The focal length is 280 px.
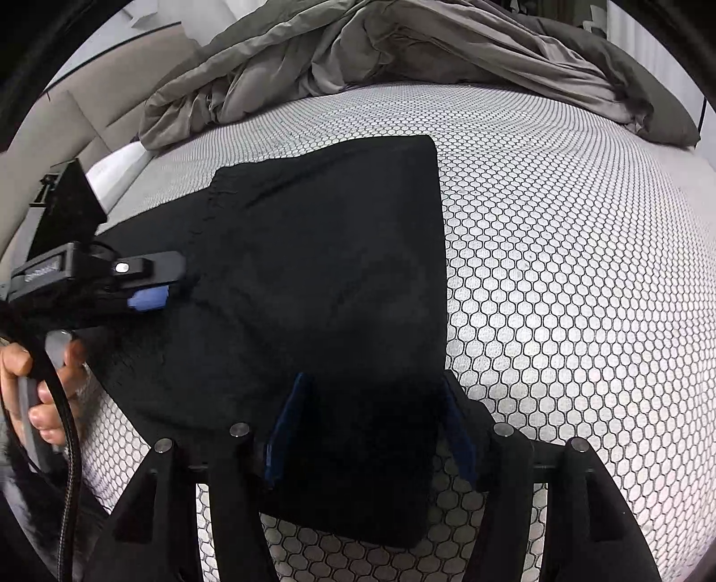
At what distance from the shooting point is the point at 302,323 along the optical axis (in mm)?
165

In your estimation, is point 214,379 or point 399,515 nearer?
point 399,515

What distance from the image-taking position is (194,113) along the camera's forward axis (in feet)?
1.505

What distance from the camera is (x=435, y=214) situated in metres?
0.193

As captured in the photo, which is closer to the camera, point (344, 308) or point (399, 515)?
point (399, 515)

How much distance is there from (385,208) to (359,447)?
163 mm

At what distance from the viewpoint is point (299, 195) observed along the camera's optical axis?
229mm

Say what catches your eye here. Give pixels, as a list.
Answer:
- crumpled grey duvet (358, 58)
- mattress (560, 291)

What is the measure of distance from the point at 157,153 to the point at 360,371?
0.894m

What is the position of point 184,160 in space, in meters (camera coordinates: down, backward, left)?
(-0.308, -0.432, 0.387)

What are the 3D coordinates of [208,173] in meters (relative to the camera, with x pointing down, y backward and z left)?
(-0.213, -0.353, 0.254)

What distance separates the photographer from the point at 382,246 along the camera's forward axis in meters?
0.181

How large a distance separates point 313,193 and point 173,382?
19.5 centimetres

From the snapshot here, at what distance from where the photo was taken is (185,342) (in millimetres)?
173

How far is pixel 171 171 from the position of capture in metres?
0.422

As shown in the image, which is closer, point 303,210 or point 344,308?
point 344,308

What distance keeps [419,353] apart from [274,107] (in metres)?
0.621

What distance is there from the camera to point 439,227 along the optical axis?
18.6 centimetres
